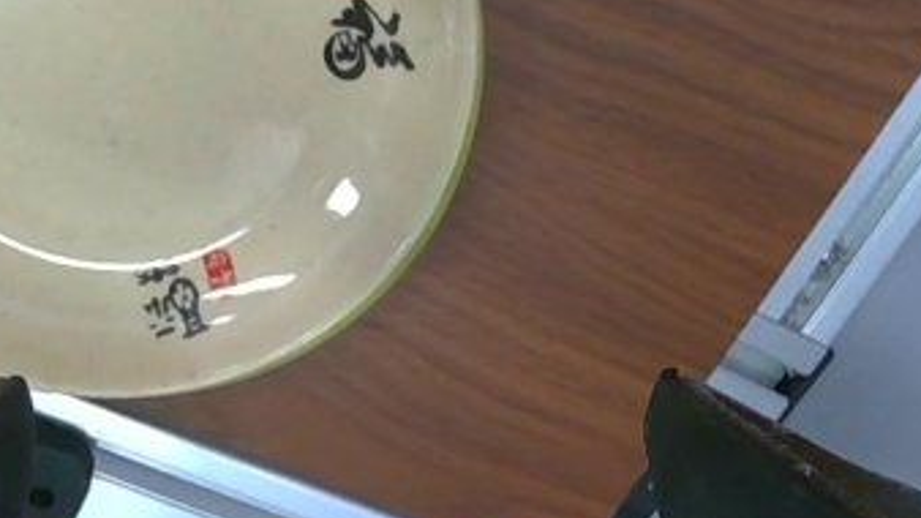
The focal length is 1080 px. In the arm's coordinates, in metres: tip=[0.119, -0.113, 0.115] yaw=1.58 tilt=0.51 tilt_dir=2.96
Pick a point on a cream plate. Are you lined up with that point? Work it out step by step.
Cream plate: at (91, 14)
Going straight down, the gripper lands at: (296, 187)
Error right in the picture ≈ -0.043 m
Error up in the picture ≈ 0.039 m
Picture right, in the arm's axes = (cos(yaw), sin(yaw)) = (cos(1.58), sin(1.58)) = (-0.009, 1.000)
Picture up, in the arm's axes = (-sin(yaw), cos(yaw)) = (-1.000, -0.009)
Move = error right * picture right + error up * picture up = -0.043 * (-0.009, 1.000) + 0.039 * (-1.000, -0.009) = (-0.039, -0.043) m
Target = tip + move = (0.119, -0.113) + (-0.039, -0.043) = (0.080, -0.156) m
Length of the move = sqrt((-0.039)^2 + (-0.043)^2) = 0.058 m
Lined up (within 0.02 m)? 0.058 >= 0.02, so no
